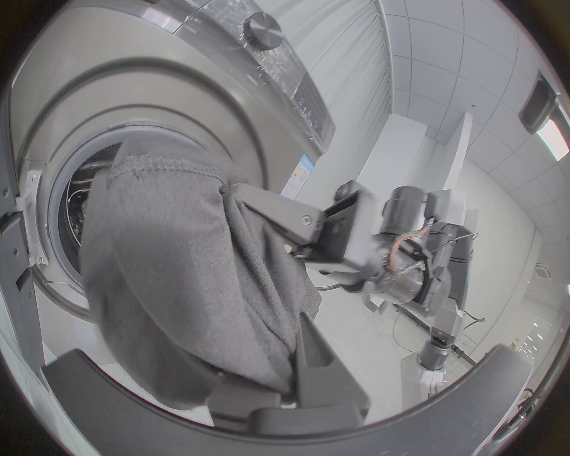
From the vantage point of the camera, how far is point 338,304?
1.296m

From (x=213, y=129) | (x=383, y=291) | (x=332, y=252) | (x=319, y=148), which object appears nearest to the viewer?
(x=332, y=252)

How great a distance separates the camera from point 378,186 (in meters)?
1.916

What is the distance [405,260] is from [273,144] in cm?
26.5

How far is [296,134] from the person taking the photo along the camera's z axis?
275 millimetres

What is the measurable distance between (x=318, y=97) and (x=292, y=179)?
0.630ft

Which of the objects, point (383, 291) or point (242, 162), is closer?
point (383, 291)

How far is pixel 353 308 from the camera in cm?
136.4

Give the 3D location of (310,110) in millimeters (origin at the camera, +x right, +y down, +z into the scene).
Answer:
(52, -231, 257)

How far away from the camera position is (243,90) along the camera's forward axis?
16.1 cm

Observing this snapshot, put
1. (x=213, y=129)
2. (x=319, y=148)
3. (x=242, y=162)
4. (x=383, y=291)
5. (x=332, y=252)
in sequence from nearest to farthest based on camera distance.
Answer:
1. (x=332, y=252)
2. (x=383, y=291)
3. (x=213, y=129)
4. (x=242, y=162)
5. (x=319, y=148)

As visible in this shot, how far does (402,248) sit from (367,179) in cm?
225.1

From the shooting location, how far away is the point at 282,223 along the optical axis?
0.361 feet

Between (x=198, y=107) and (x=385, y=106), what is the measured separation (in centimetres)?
260.7

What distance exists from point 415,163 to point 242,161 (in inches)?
100.10

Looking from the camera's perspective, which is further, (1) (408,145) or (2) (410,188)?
(1) (408,145)

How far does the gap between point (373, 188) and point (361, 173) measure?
286 mm

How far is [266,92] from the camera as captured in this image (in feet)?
0.597

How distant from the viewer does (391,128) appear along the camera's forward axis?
5.856 ft

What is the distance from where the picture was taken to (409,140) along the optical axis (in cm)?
167.4

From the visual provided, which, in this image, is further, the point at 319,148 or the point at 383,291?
the point at 319,148

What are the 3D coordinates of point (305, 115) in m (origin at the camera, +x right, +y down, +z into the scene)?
(0.041, -0.215, 0.252)

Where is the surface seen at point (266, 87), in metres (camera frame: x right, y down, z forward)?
(-0.027, -0.205, 0.176)
